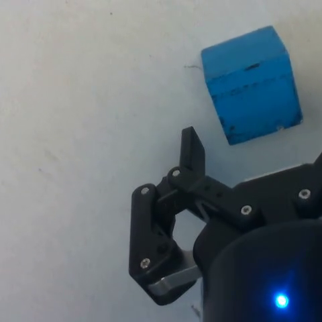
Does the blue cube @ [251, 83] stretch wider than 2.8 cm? Yes
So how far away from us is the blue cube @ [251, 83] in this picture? 23.7 cm
